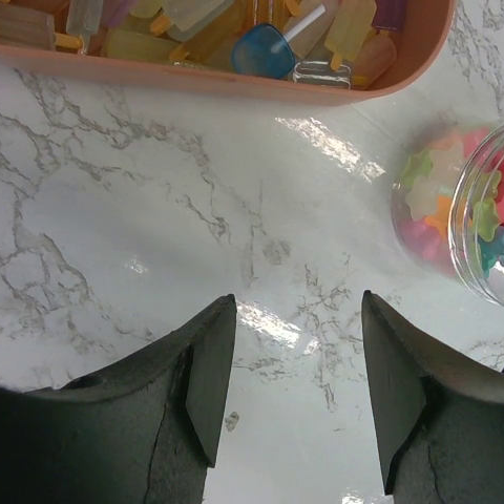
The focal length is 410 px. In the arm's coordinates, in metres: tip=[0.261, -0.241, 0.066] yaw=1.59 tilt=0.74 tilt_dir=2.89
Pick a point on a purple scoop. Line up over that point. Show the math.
Purple scoop: pixel (391, 15)
Spot straight below the gripper: (271, 271)
Error right in the image ≈ 0.053 m
Error up in the image ≈ 0.117 m
Image right, in the arm's axes = (cos(yaw), sin(yaw)) = (cos(1.59), sin(1.59)) = (-0.019, 1.000)
Image up, in the arm's axes = (-sin(yaw), cos(yaw)) = (-1.000, -0.019)
Move = error right · image right + error up · image up = 0.053 · (-0.019, 1.000) + 0.117 · (-1.000, -0.019) = (-0.118, 0.051) m
Target = tip + move = (0.261, -0.241) + (-0.118, 0.051) = (0.143, -0.190) m
Length of the move = √((-0.118)² + 0.051²) = 0.129 m
Lined up to begin with (within 0.02 m)? 0.129 ≥ 0.02, so no
